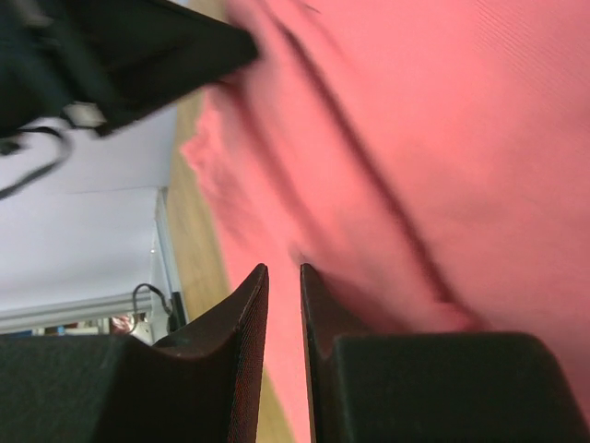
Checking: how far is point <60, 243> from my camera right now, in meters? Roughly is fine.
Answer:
Approximately 0.61 m.
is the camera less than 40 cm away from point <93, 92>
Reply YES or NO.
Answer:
YES
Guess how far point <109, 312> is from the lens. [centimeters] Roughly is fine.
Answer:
The camera is 69 cm from point <109, 312>.
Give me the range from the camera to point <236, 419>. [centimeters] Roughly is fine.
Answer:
About 7 cm.
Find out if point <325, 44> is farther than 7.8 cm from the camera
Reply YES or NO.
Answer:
YES
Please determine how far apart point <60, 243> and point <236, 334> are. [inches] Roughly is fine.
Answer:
Somewhere around 26 in.
